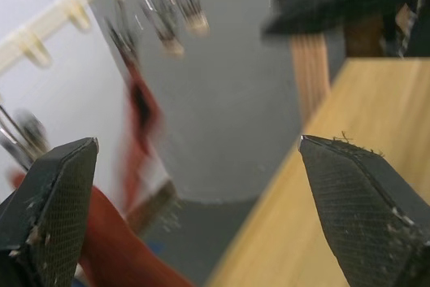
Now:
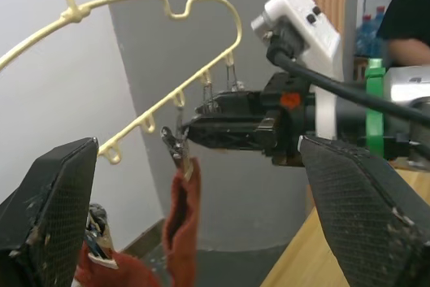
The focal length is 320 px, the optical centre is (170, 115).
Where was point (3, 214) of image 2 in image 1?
on the gripper
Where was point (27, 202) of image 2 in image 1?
on the gripper
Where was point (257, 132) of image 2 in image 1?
moved
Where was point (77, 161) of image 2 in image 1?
on the gripper
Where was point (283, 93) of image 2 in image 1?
moved
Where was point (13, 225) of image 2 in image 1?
on the gripper
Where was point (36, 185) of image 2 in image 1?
on the gripper
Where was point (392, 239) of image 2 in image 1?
on the gripper
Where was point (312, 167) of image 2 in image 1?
on the gripper
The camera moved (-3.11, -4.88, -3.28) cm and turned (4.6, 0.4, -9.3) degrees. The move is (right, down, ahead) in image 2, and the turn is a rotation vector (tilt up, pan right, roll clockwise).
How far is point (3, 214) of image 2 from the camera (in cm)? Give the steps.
Match in image 1: it moves with the camera, so can't triangulate
Depth by eye ≈ 6.4 cm
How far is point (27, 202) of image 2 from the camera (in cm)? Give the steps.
Match in image 1: it moves with the camera, so can't triangulate
Depth by eye ≈ 6.6 cm
